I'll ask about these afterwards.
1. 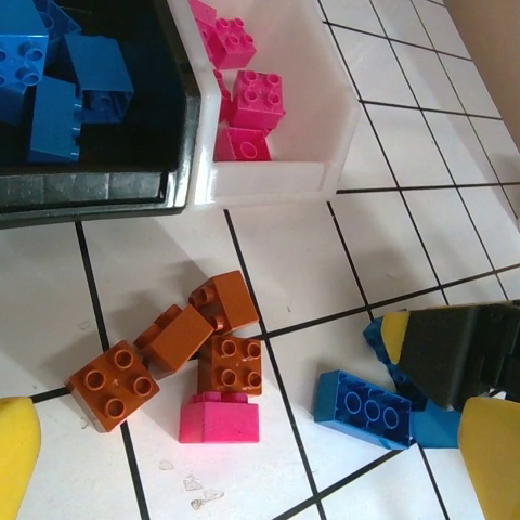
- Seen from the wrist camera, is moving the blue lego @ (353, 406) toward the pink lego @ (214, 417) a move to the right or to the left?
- Left.
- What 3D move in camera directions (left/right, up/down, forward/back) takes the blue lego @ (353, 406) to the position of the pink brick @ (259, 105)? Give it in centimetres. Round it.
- Left by 6 cm, up by 20 cm, forward by 2 cm.
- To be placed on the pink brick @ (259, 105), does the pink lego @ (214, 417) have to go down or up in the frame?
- Up.
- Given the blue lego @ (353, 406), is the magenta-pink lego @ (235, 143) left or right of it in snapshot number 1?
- Left.
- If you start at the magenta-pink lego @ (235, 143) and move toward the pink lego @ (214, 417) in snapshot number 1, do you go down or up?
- Down.
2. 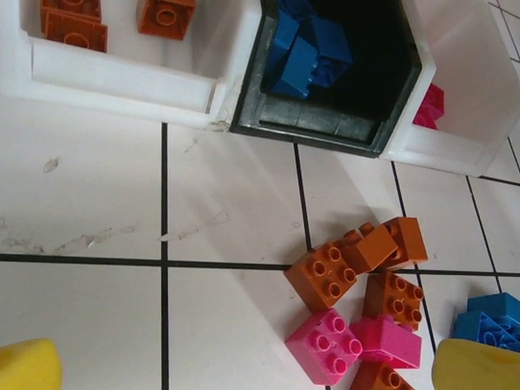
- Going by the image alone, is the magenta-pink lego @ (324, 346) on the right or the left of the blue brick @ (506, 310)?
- Left.
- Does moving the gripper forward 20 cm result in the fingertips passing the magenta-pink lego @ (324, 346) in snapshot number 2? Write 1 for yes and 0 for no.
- 1
